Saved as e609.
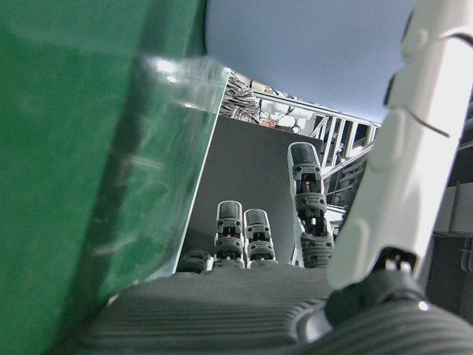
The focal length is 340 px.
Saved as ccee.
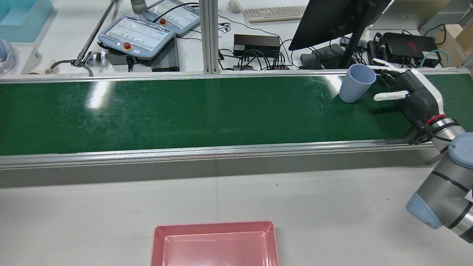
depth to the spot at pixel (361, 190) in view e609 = 72 millimetres
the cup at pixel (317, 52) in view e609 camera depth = 109 millimetres
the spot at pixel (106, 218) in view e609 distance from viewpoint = 85 millimetres
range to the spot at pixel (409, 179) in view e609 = 67 millimetres
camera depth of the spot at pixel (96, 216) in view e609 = 78 millimetres
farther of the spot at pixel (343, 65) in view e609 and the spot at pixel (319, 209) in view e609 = the spot at pixel (319, 209) in view e609
